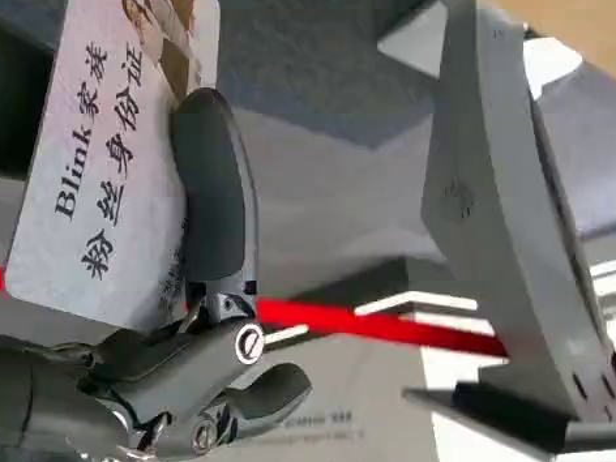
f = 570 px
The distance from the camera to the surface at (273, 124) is 1.91 m.
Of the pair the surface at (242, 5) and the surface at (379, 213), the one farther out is the surface at (379, 213).
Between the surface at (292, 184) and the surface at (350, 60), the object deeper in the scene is the surface at (292, 184).
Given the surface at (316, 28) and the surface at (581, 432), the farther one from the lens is the surface at (316, 28).
